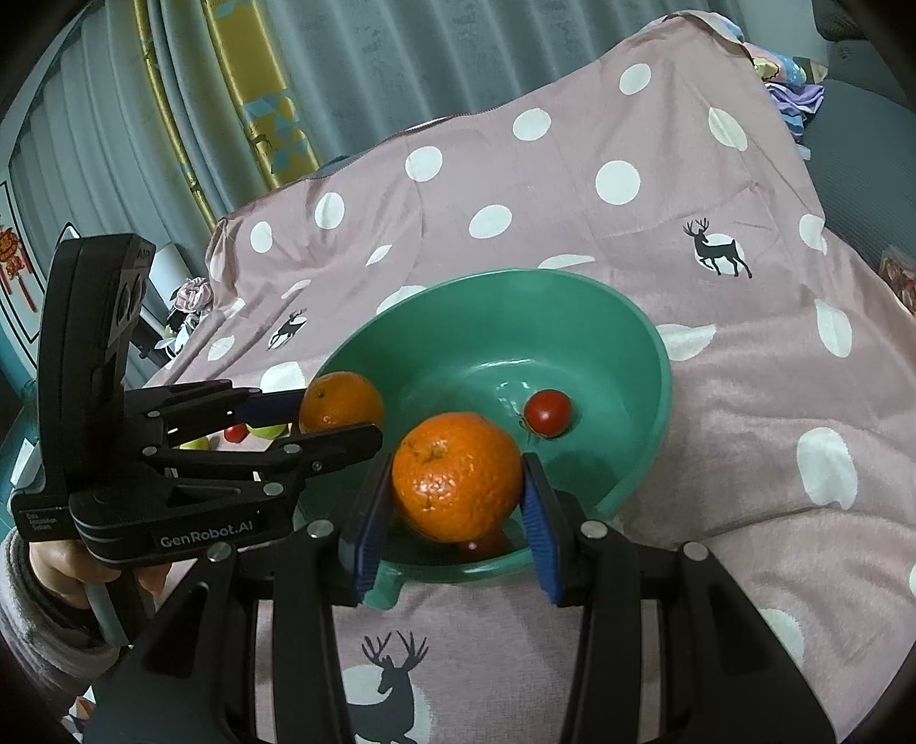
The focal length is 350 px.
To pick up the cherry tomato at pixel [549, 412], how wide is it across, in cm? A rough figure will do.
about 3 centimeters

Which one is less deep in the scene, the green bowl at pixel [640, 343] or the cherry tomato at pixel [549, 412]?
the green bowl

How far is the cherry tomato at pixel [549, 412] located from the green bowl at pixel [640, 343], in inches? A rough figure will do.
about 3 inches

